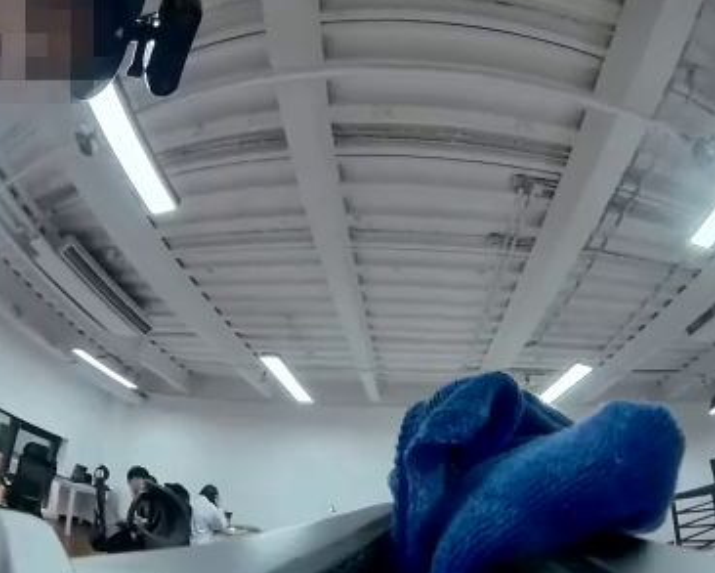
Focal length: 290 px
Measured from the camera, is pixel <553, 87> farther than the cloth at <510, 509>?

yes

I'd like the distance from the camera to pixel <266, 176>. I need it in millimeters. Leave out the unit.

2086

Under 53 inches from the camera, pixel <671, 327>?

no

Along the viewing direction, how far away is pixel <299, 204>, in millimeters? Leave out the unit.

2214

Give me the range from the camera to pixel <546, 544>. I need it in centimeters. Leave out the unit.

4.4

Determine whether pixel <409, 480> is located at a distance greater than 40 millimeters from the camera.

yes

